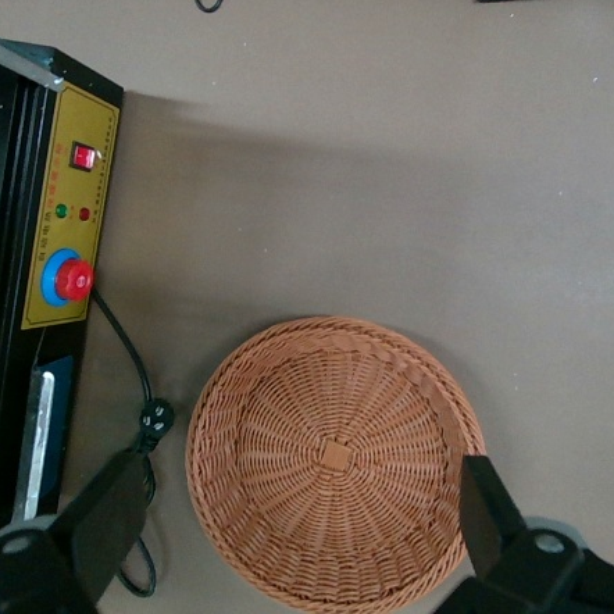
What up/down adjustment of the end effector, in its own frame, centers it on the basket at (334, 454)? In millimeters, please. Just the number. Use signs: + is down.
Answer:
178
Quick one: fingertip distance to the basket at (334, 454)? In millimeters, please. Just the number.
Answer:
400
